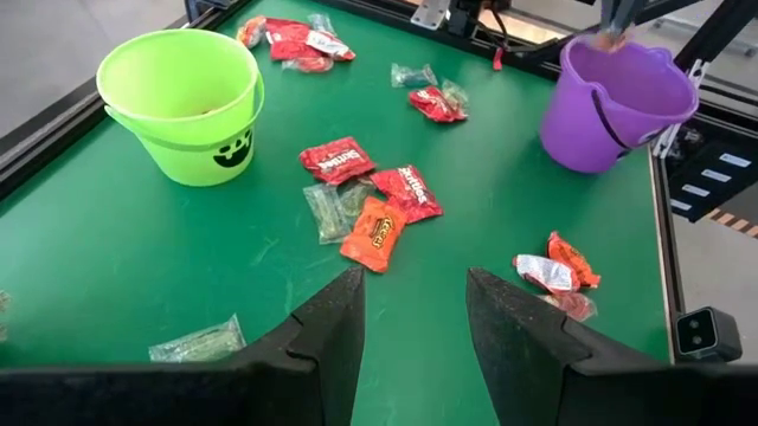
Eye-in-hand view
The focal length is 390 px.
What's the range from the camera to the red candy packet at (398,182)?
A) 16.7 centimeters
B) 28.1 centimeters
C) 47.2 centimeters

C)

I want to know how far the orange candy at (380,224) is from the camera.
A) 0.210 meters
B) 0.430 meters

B)

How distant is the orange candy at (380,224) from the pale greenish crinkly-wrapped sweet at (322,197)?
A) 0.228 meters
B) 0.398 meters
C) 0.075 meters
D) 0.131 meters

C)

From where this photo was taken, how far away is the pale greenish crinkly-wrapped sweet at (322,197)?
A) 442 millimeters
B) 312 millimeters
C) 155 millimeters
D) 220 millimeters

A)

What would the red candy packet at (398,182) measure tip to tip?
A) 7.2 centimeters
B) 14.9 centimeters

A)

